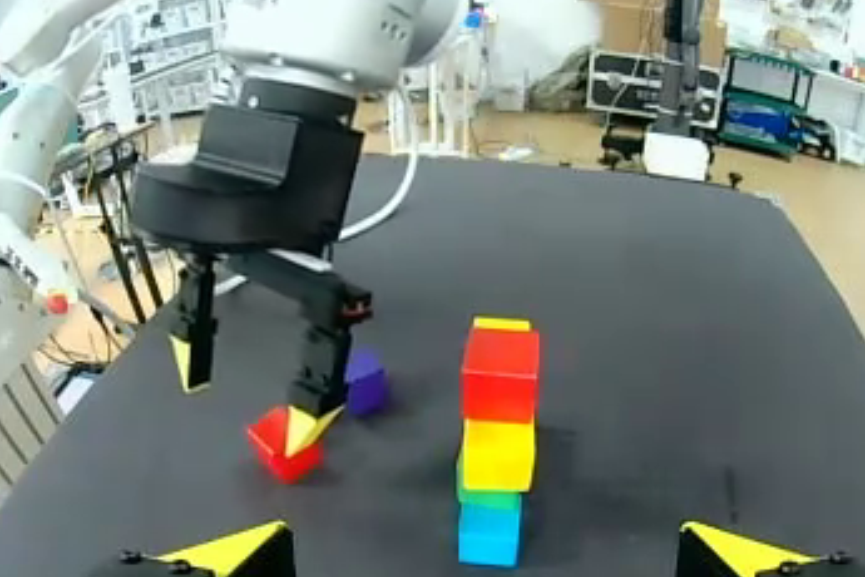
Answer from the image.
- Before I do anything, I need to know how wide the centred yellow cube at (497,450) is. Tell me briefly.
- 1.2 in, roughly.
- Before I do anything, I need to know how wide the red cube at (502,357) is. Tell me briefly.
- 1.2 in, roughly.
- Need depth of the centred yellow cube at (497,450) from the camera. Answer in a sentence.
- It's about 8.9 in away.
- What depth would a depth sensor at the camera report for the blue cube at (492,533)? Answer in a sentence.
- The camera is 10.0 in from the blue cube at (492,533).
- Can you see whether the purple cube at (364,375) or the red cube at (502,357) is farther from the camera? Answer in a sentence.
- It would be the purple cube.
